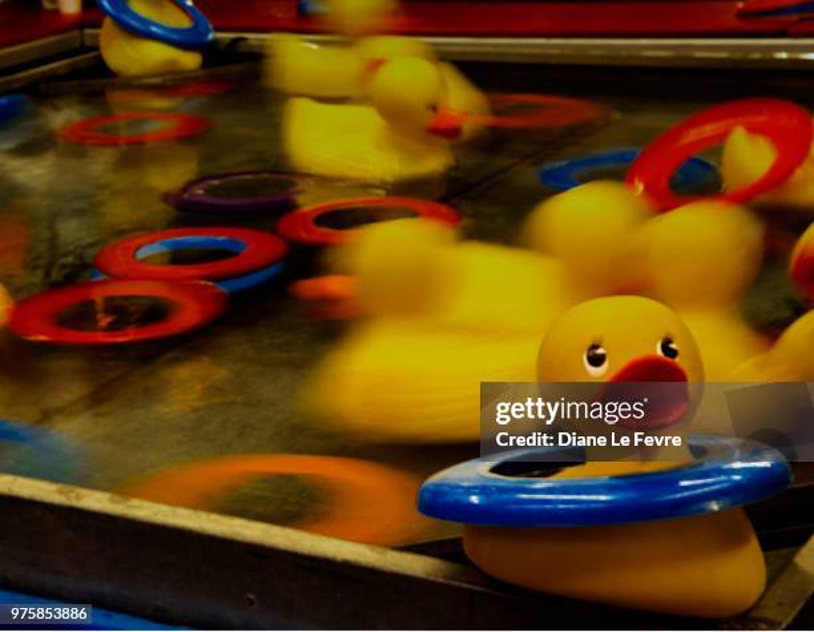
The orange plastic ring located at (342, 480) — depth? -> Roughly 122.7 cm
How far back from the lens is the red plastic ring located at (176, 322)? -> Roughly 148.1 cm
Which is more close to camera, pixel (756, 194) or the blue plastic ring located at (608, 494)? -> The blue plastic ring located at (608, 494)
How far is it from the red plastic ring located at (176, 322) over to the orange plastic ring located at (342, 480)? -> Roughly 29.9 cm
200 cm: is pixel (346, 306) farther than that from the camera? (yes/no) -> No
